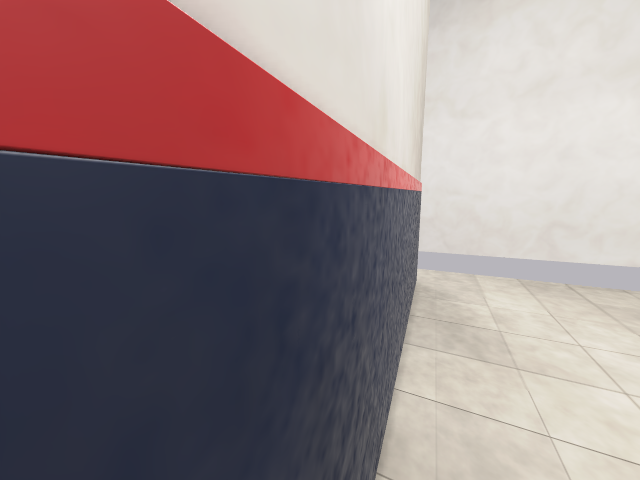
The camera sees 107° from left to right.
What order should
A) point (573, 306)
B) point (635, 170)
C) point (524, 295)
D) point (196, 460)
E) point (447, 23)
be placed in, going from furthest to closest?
point (447, 23), point (635, 170), point (524, 295), point (573, 306), point (196, 460)

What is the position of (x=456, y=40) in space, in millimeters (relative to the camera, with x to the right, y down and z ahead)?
(2320, -3390, 4063)

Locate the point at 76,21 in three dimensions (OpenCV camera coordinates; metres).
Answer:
(-0.113, -0.101, 0.111)

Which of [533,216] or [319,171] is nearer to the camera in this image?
[319,171]

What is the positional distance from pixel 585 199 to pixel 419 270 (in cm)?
283.1

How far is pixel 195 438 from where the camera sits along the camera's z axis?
0.18m

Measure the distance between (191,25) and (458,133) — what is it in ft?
16.94

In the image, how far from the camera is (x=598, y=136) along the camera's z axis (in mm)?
3555

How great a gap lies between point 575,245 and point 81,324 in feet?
18.64

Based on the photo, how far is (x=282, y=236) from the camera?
0.27m

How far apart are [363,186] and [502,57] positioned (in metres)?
5.17

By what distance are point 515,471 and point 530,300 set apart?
7.154 feet

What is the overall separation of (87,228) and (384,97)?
91.1 centimetres

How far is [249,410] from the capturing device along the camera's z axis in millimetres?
239

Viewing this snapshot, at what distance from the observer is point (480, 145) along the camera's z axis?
4176 millimetres

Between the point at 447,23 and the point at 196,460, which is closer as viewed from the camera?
the point at 196,460

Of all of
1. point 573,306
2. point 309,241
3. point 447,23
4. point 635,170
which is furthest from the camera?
point 447,23

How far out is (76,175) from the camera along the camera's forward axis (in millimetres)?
114

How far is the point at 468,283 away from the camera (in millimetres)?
3130

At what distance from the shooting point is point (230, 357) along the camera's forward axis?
211 millimetres

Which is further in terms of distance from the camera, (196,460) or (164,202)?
(196,460)

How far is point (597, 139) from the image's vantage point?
11.695ft

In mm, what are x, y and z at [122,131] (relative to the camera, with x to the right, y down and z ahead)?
(-107, -59, 129)
